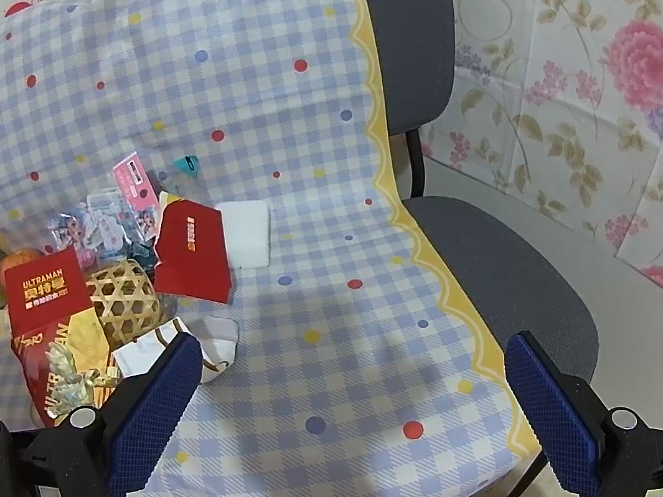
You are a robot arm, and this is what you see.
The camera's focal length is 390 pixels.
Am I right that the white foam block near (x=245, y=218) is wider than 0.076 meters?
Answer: no
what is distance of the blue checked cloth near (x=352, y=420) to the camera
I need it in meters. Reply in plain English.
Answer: I'd estimate 0.266 meters.
